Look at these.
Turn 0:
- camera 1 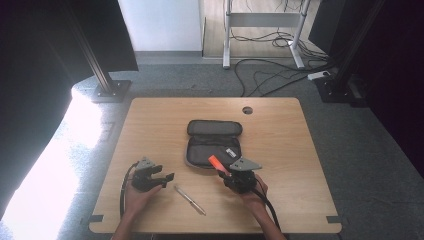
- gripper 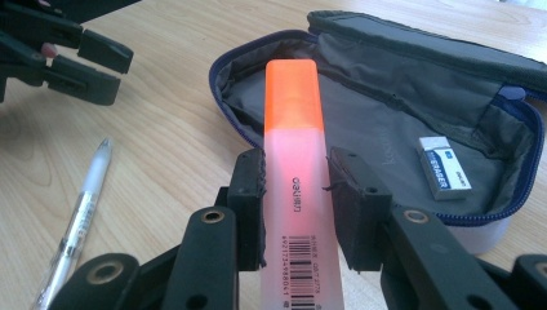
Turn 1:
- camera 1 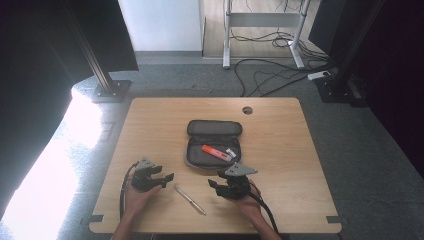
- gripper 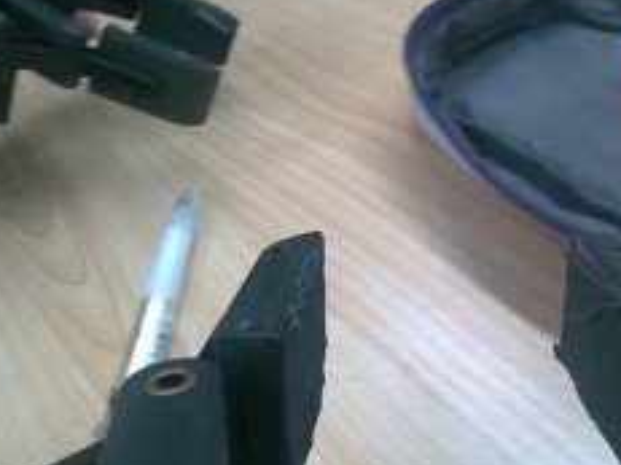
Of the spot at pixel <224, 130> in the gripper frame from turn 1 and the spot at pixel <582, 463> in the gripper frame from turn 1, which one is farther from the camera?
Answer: The spot at pixel <224, 130> in the gripper frame from turn 1 is farther.
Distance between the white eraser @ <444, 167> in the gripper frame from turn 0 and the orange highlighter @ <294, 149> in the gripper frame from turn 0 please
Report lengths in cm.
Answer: Close to 12.3 centimeters.
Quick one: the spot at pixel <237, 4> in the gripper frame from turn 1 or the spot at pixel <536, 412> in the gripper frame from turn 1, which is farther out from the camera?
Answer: I think the spot at pixel <237, 4> in the gripper frame from turn 1.
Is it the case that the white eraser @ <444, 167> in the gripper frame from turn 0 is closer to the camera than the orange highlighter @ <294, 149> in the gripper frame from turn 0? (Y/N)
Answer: N
